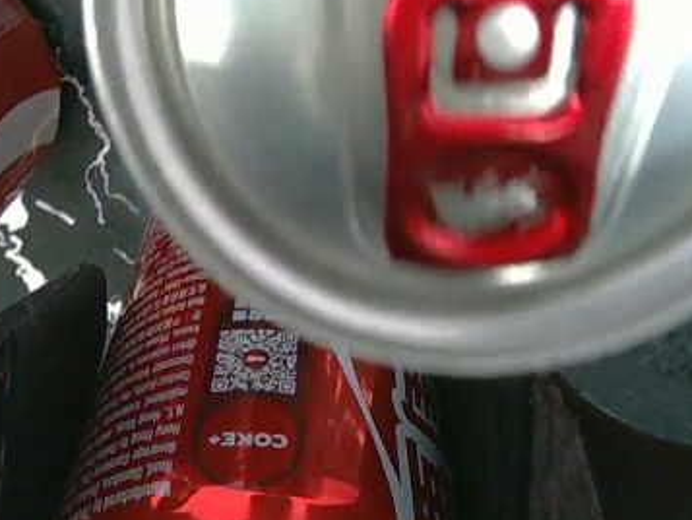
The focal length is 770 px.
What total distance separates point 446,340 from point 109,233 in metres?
0.165

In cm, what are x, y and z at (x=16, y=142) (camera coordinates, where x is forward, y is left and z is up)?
(15.4, 6.9, 2.4)

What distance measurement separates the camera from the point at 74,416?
4.69 inches

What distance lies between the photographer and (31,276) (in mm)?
212

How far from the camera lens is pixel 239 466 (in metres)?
0.092

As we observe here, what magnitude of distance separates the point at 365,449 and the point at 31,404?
0.144ft

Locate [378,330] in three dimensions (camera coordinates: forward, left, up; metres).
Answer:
(0.056, -0.002, -0.005)

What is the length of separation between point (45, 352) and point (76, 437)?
0.063 ft

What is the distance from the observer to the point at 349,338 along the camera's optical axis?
0.186 feet

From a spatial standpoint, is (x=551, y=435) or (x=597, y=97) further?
(x=551, y=435)

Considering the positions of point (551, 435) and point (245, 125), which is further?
point (551, 435)

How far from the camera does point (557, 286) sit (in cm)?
5.6

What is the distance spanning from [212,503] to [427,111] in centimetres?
6.0

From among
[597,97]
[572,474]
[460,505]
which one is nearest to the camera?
[597,97]

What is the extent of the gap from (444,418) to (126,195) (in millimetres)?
113

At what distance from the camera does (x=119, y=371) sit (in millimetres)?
112

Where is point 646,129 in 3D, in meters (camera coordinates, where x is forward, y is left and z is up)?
(0.049, -0.019, 0.008)

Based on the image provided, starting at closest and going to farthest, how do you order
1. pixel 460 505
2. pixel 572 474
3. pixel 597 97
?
pixel 597 97 < pixel 572 474 < pixel 460 505

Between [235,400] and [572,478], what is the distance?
0.134 ft

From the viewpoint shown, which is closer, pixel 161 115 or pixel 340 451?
pixel 161 115

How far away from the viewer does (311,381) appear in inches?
3.96

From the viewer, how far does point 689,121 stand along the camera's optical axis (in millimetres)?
49

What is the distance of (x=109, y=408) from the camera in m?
0.107
